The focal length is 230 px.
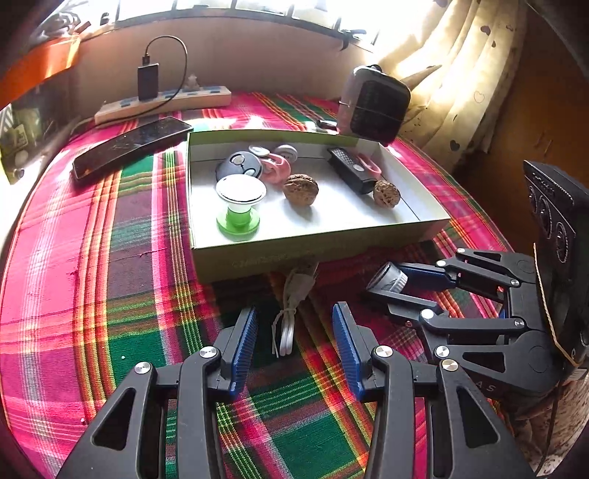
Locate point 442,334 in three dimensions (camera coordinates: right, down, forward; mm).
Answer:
(81, 46, 99)

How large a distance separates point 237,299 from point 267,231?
0.059 m

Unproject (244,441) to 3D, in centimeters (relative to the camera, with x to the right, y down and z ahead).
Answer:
(-2.6, 9.8, 8.4)

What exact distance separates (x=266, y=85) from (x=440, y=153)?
75.9 centimetres

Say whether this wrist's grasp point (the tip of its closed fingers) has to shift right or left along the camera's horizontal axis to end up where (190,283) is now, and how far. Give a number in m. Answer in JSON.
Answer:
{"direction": "left", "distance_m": 0.066}

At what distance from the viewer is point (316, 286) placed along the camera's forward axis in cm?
15.4

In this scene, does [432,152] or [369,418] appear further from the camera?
[432,152]

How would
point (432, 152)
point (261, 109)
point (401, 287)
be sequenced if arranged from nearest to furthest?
point (401, 287) < point (261, 109) < point (432, 152)

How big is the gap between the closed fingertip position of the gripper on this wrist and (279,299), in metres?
0.015

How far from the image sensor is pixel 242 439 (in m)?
0.085

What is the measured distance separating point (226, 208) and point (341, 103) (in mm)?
271

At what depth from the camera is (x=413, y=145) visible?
0.473m

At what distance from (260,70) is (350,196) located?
0.452 m

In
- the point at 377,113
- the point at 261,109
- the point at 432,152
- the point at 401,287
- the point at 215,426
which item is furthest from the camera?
the point at 432,152

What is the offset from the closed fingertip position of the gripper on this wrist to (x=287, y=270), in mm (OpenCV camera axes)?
(-5, -22, 22)

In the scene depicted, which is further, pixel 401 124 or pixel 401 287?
pixel 401 124

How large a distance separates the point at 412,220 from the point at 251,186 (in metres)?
0.185

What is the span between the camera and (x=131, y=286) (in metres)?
0.119

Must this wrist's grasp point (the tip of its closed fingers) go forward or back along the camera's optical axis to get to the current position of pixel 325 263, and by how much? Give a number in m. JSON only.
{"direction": "forward", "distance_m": 0.037}

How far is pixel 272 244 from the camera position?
0.405ft

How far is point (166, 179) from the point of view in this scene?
185mm

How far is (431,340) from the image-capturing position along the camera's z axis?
99 mm

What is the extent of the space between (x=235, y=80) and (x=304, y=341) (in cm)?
56.7

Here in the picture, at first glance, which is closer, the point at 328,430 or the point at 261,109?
the point at 328,430

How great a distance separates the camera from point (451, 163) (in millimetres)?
770

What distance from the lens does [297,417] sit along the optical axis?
0.099 m

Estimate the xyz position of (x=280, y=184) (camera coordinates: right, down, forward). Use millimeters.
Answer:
(-14, -63, 211)
